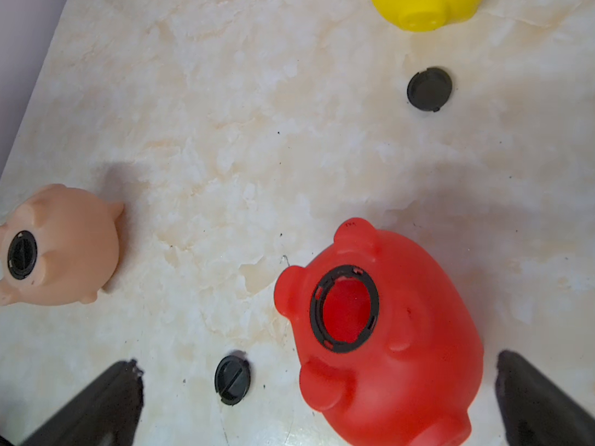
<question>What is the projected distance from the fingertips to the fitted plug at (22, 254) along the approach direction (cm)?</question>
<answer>22.2 centimetres</answer>
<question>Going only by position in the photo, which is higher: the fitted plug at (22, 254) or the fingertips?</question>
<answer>The fitted plug at (22, 254)</answer>
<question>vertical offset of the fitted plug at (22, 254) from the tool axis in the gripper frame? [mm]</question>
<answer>Down: 141 millimetres</answer>
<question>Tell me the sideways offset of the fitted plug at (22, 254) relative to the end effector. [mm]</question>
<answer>Left: 290 millimetres</answer>
